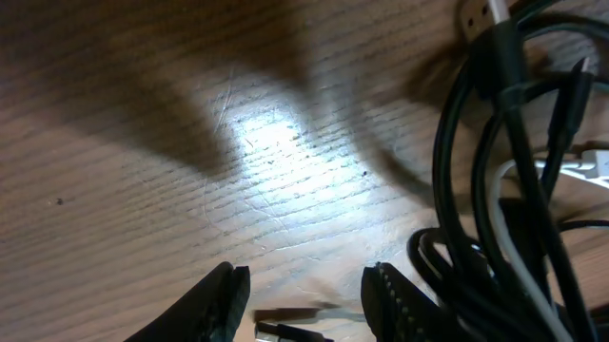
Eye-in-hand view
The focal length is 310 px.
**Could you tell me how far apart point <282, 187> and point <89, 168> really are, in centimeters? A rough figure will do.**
about 7 cm

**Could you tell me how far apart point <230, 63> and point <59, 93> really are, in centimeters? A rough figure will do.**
about 5 cm

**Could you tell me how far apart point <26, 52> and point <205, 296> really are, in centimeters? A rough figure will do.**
about 8 cm

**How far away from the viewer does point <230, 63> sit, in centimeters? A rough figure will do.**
about 9 cm

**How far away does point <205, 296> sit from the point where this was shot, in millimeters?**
about 70 mm

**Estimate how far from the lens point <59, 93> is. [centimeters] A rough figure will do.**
about 9 cm

